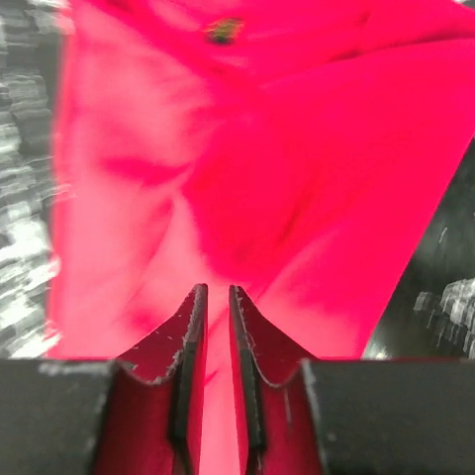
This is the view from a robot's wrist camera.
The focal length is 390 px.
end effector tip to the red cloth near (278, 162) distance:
4in.
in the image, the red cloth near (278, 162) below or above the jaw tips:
Above.
